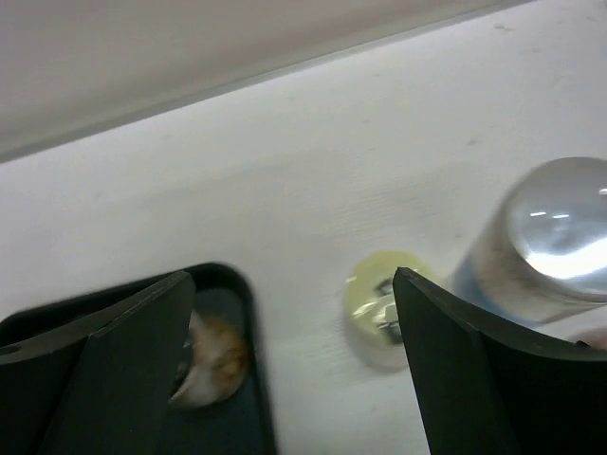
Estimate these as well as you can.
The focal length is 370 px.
- silver-capped bottle pixel: (x=545, y=237)
- which nearer the surface at (x=263, y=368) vs the surface at (x=197, y=96): The surface at (x=263, y=368)
- measured distance the surface at (x=369, y=103) to the surface at (x=184, y=123): 19 centimetres
